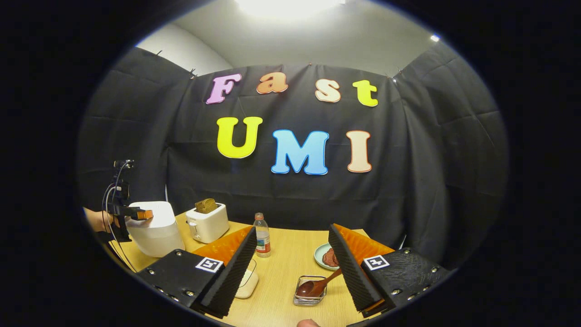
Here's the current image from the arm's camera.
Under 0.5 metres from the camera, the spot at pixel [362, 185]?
nope
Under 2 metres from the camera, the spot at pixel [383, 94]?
yep
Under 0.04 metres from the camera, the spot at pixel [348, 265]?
nope
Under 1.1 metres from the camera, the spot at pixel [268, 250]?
yep
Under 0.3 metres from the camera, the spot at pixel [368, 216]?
nope
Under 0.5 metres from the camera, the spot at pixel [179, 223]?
nope
